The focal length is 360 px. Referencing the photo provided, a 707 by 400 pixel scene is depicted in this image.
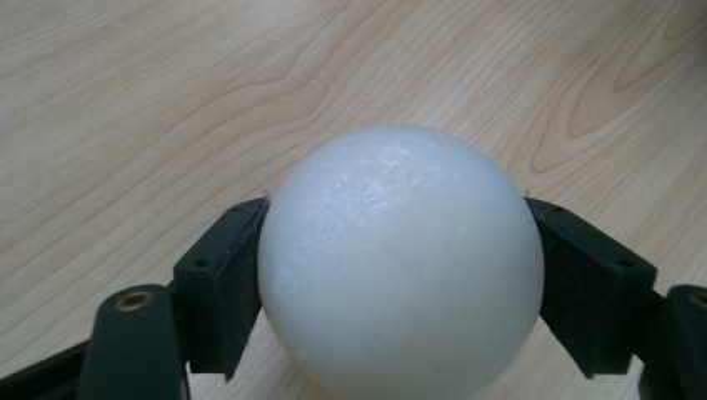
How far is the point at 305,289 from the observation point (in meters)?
0.073

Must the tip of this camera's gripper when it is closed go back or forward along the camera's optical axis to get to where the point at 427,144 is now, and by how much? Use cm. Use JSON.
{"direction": "back", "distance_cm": 3.2}

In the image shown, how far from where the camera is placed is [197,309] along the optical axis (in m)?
0.067

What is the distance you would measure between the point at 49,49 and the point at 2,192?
0.254 feet

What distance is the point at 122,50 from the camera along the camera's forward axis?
18.2cm

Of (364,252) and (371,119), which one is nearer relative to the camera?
(364,252)

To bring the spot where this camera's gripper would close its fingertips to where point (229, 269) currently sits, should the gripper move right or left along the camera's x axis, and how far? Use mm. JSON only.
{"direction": "left", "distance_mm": 34}

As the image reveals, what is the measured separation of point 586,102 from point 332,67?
0.415 ft

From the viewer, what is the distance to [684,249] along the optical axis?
0.152 metres

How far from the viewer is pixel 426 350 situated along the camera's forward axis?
0.231 feet

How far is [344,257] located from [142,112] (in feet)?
0.485

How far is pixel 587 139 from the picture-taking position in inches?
6.69

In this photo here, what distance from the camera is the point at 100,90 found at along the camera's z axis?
173 mm

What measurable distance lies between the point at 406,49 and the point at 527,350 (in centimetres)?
15.0

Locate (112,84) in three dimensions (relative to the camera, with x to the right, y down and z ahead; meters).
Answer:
(-0.117, -0.057, 0.175)

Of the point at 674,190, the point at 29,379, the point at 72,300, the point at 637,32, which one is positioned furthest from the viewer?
the point at 637,32

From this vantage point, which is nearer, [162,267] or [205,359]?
[205,359]

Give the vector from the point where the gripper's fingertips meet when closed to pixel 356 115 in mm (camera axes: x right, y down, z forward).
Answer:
(-9, -48, 58)

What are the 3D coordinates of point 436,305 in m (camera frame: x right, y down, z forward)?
(0.016, 0.021, 0.070)

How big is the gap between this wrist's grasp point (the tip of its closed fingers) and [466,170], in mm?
40

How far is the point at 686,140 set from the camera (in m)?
0.170

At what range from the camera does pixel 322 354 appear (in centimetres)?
7.3

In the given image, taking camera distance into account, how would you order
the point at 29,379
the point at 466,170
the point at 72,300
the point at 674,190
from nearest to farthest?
the point at 29,379, the point at 466,170, the point at 72,300, the point at 674,190

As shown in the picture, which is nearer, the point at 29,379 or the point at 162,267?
the point at 29,379

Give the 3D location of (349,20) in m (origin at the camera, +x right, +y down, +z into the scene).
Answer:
(-0.002, -0.096, 0.192)

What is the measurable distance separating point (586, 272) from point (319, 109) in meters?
0.132

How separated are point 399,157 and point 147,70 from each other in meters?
0.160
